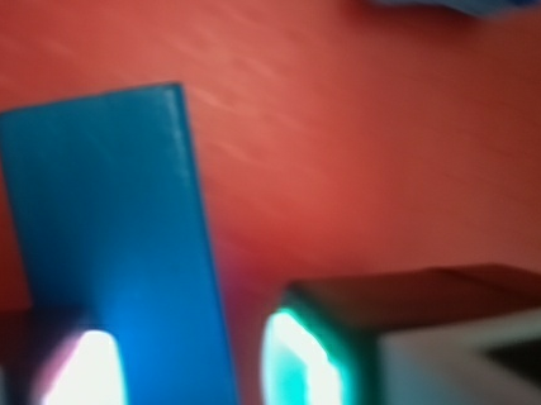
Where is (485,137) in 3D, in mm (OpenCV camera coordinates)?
(50, -15, 104)

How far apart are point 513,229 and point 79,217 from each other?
10.2cm

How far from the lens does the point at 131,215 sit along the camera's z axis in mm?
72

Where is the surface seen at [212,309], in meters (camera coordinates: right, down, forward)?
(-0.011, 0.020, 0.079)

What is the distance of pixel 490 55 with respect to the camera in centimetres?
10.1

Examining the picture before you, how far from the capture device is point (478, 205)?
0.106 meters

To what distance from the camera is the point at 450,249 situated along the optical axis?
0.344 feet

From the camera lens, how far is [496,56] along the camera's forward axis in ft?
0.333

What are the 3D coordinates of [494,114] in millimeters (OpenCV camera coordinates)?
(53, -21, 104)

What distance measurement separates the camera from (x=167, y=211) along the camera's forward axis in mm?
74

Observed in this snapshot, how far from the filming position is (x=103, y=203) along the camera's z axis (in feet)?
0.231

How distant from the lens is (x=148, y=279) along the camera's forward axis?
0.075 metres

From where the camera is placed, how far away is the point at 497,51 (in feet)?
0.333
